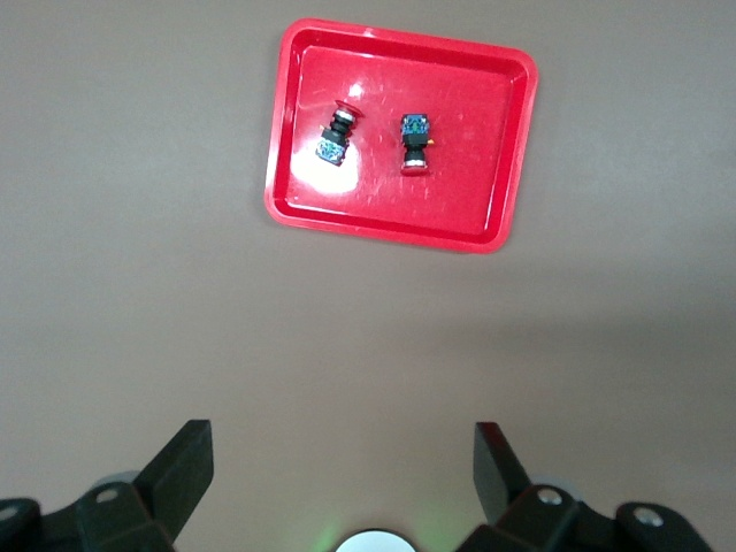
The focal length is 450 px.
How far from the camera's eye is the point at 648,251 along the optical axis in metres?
0.633

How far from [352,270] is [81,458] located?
1.720 ft

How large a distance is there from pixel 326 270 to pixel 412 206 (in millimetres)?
153

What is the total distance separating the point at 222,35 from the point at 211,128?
0.122 m

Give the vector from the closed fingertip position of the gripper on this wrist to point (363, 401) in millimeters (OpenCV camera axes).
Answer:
(-1, 121, 511)

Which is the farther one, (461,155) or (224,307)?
(224,307)

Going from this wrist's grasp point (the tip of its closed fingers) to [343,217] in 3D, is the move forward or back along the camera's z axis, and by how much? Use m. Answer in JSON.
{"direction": "forward", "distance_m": 0.459}

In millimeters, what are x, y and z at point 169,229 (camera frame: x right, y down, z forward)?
(-289, -74, 635)

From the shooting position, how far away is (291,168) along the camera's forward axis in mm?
618

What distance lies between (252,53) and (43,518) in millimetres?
614

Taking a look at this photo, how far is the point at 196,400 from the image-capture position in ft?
2.224

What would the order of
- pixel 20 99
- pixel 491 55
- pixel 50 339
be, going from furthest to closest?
1. pixel 50 339
2. pixel 20 99
3. pixel 491 55

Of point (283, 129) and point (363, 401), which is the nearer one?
point (283, 129)

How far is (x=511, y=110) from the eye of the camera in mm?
598

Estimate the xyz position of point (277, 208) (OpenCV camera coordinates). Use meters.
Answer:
(-0.127, -0.098, 0.603)

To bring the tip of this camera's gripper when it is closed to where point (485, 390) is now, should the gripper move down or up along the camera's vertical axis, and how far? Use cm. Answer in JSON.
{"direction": "down", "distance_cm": 10.3}

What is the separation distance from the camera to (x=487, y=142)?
60.8cm

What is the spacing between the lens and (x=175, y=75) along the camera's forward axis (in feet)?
1.967

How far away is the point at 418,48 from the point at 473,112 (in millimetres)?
109

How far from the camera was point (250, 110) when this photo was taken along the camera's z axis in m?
0.606

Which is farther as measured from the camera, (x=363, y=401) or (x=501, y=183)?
(x=363, y=401)

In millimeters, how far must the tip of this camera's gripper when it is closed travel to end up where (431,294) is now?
495

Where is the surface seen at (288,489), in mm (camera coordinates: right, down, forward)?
(-132, 329, 701)

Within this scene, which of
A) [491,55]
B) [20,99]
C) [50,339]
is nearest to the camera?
[491,55]

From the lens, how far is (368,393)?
67.3 centimetres

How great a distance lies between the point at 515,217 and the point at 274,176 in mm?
339

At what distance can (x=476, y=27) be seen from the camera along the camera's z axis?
587 mm
